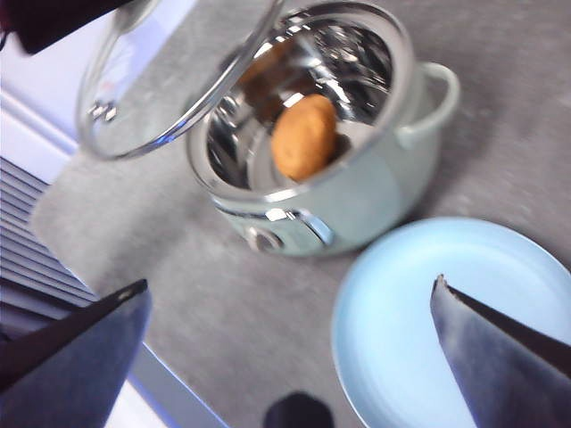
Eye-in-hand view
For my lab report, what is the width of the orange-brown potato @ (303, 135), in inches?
Something like 2.6in.
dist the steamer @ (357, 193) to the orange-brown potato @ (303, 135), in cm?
Roughly 9.5cm.
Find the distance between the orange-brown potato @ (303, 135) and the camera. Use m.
The camera is 0.395m from the orange-brown potato @ (303, 135).
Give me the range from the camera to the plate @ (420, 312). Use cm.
36.0cm.
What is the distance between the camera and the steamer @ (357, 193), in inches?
The steamer @ (357, 193) sits about 13.2in away.
